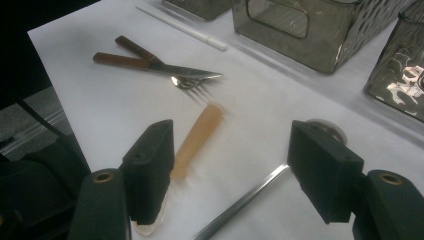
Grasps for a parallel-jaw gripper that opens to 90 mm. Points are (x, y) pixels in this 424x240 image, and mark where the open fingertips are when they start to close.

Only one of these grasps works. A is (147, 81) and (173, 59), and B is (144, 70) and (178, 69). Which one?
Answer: A

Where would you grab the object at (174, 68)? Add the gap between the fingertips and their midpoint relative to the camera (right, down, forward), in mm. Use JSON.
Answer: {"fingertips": [[125, 81], [163, 46]], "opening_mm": 79, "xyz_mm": [-90, -78, 297]}

